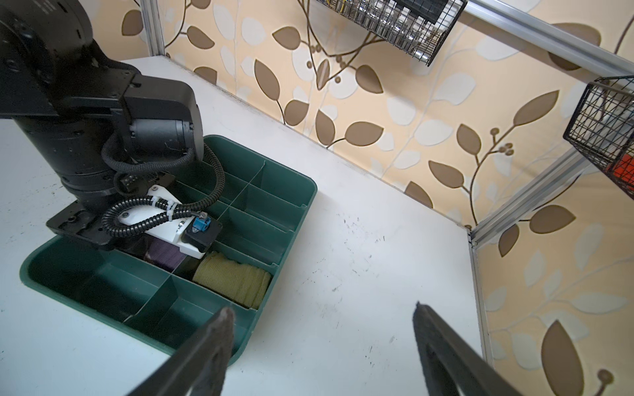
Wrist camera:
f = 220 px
What's the approach-axis offset to the purple sock seen at 164,255 from the fingertips? No need to be exact. Spell it out.
=> sixteen centimetres
Which direction, left or right, aligns the end effector with the purple sock seen at 164,255?
=> left
